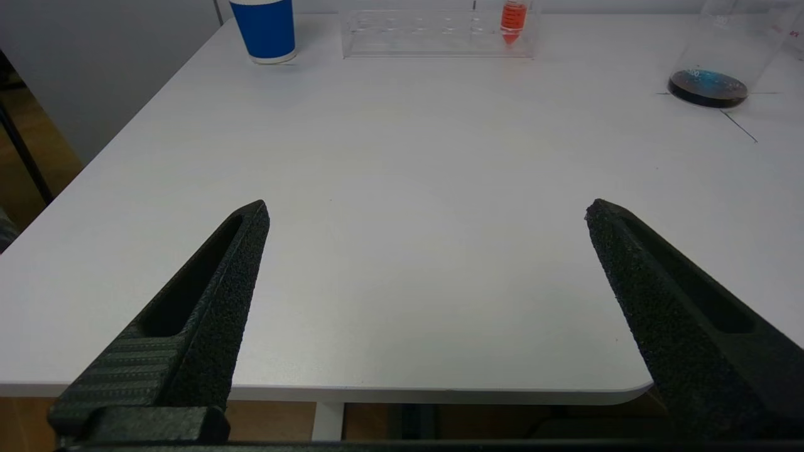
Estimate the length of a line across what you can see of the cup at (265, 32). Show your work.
Physical span ≈ 6.4 cm
Edges: (240, 32), (294, 32)
Span in the image = 294 - 240 = 54 px
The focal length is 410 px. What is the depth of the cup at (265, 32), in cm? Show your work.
Distance = focal length × physical span / span in the image = 410 × 6.4 / 54 = 48.6 cm
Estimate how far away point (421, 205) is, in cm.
31.2
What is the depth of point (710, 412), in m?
0.070
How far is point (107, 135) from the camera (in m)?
0.865
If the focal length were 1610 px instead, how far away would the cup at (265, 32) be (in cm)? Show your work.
Distance = focal length × physical span / span in the image = 1610 × 6.4 / 54 = 190.8 cm
